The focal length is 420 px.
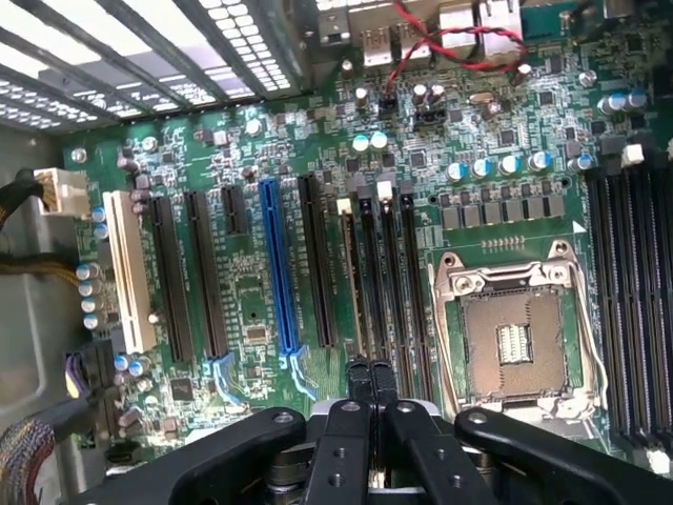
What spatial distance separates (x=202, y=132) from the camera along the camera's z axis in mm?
221

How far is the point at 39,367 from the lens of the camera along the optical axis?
0.21 m

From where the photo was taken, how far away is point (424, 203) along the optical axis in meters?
0.21

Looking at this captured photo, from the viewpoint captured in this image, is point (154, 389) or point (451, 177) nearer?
point (451, 177)

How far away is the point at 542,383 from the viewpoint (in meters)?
0.21

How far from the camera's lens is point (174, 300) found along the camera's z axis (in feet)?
0.73

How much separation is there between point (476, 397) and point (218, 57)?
0.20 metres

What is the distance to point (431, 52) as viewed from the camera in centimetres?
19.7

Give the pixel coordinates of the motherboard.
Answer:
(252, 304)

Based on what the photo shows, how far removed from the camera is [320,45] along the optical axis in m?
0.20

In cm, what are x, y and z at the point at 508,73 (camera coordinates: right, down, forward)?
(8.7, -9.3, 20.6)

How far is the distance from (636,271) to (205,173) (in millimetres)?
229

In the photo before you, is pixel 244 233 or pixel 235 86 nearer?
pixel 235 86

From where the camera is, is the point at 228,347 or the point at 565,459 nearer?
the point at 565,459

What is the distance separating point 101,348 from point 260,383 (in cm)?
8.8

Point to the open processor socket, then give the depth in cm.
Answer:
[515,342], 21.4 cm

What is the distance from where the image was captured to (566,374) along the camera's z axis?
0.21 metres

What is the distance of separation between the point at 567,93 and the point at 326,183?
0.424 feet

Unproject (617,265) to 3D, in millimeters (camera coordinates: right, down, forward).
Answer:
(142, 4, 206)
